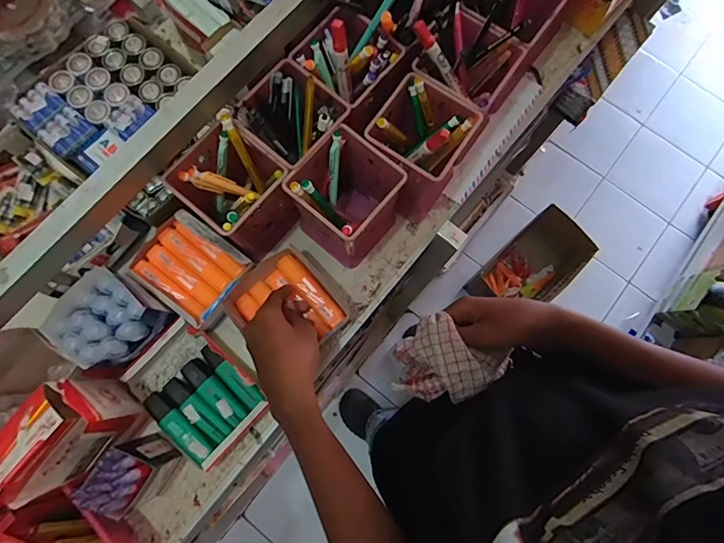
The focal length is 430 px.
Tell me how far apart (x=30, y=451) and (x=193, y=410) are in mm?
160

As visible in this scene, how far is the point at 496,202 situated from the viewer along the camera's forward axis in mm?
1494

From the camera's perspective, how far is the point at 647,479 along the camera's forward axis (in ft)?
0.855

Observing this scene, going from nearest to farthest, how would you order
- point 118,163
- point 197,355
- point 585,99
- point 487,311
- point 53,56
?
point 118,163 < point 487,311 < point 197,355 < point 585,99 < point 53,56

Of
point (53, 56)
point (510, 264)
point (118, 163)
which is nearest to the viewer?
point (118, 163)

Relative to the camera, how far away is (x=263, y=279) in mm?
557

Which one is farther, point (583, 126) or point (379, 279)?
point (583, 126)

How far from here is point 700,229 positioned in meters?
1.604

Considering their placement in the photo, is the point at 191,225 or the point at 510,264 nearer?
the point at 191,225

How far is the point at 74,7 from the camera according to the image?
45.07 inches

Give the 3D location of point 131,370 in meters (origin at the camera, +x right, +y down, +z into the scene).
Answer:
(-0.272, 0.117, 0.506)

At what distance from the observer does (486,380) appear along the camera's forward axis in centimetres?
45.9

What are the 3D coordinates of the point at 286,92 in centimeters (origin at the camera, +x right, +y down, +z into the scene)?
(-8.6, -20.6, 49.3)

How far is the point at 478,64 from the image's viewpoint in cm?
52.2

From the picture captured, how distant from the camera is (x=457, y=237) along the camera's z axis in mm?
545

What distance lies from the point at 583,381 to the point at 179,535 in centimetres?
47.8

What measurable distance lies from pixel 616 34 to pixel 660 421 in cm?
78.8

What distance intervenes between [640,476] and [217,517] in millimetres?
788

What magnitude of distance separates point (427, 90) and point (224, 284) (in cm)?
32.8

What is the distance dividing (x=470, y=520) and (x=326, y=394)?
1.068 metres

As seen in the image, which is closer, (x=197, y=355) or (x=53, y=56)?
(x=197, y=355)

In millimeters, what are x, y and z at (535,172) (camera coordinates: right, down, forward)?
(651, -372, 1608)

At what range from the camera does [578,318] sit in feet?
1.479
